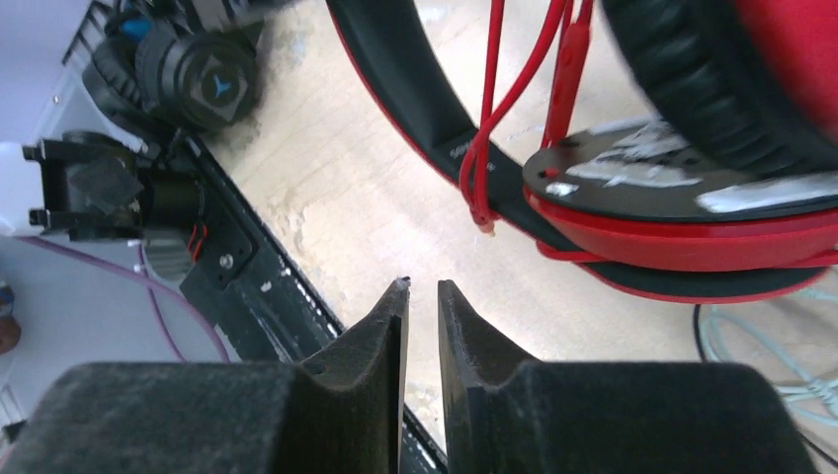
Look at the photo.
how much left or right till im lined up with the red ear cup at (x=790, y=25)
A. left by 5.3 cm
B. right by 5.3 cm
B.
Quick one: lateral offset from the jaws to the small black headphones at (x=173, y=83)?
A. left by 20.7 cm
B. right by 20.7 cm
A.
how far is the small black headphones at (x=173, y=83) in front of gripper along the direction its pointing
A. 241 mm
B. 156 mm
A.
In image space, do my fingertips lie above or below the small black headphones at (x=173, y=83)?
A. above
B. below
B.
